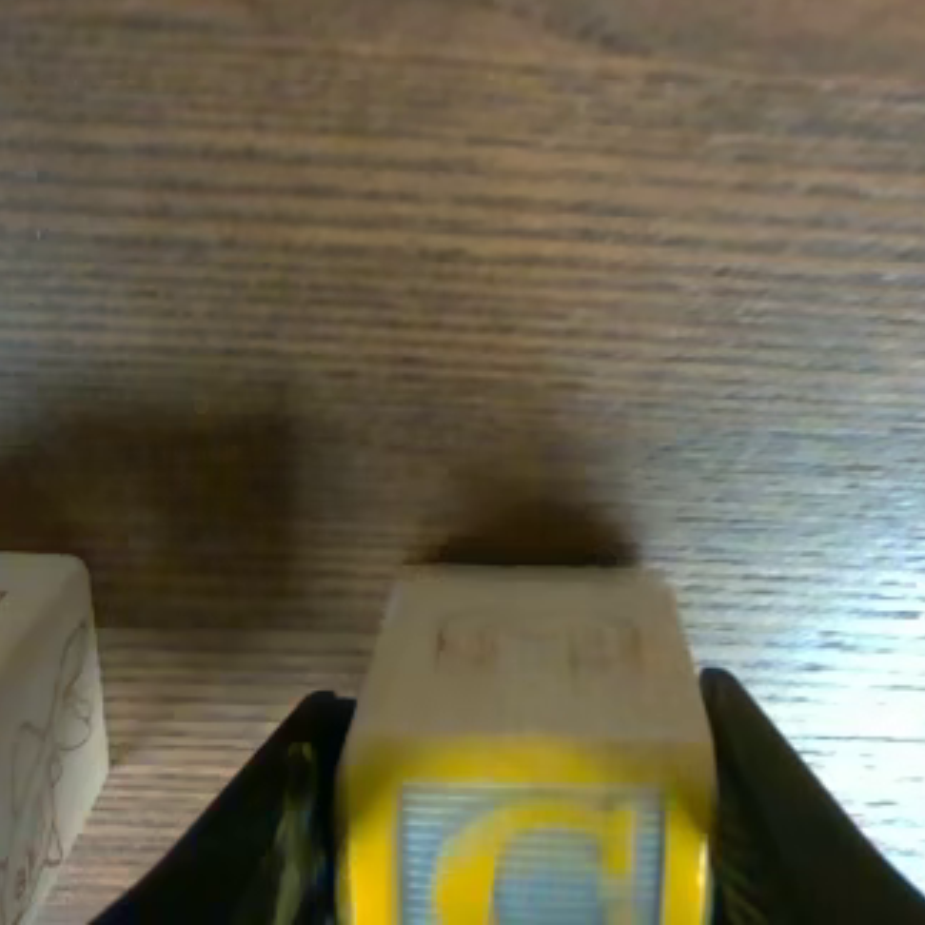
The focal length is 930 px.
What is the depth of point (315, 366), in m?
0.097
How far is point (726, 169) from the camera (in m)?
0.093
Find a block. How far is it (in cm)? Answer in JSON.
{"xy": [529, 755], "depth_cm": 7.4}
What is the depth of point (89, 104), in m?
0.088
